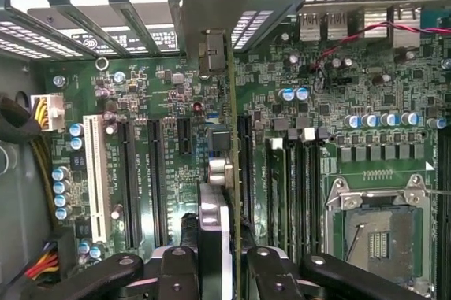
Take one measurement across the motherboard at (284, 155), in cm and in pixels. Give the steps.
Real span ≈ 27.4 cm
Edge pixels: (52, 140), (437, 166)
Apparent span = sqrt((437 - 52)^2 + (166 - 140)^2) = 386 px
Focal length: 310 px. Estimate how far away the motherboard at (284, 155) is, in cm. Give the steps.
Depth = focal length * real span / apparent span = 310 * 27.4 / 386 = 22.0 cm
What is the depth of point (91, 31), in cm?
14.4
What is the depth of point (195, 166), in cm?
21.9
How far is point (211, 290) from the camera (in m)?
0.113
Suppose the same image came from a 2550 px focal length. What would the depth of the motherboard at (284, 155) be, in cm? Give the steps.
Depth = focal length * real span / apparent span = 2550 * 27.4 / 386 = 181.0 cm
